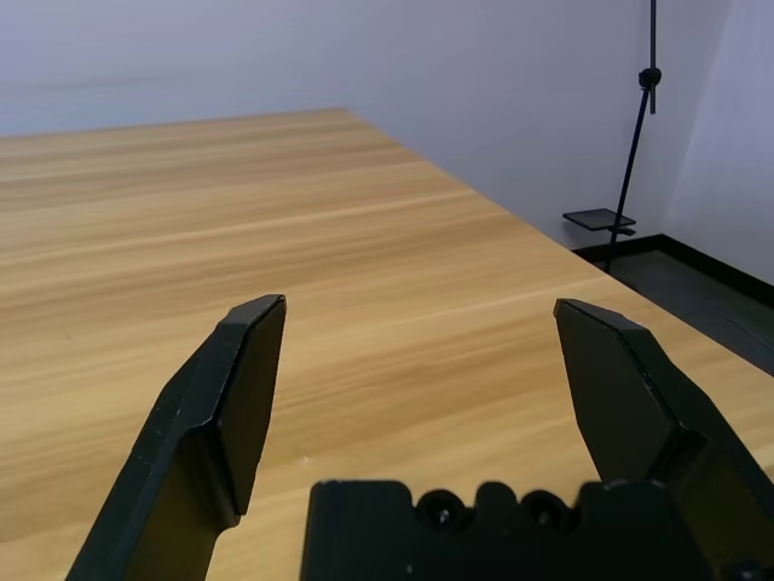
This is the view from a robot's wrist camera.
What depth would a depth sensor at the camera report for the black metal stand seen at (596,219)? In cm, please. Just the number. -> 139.1
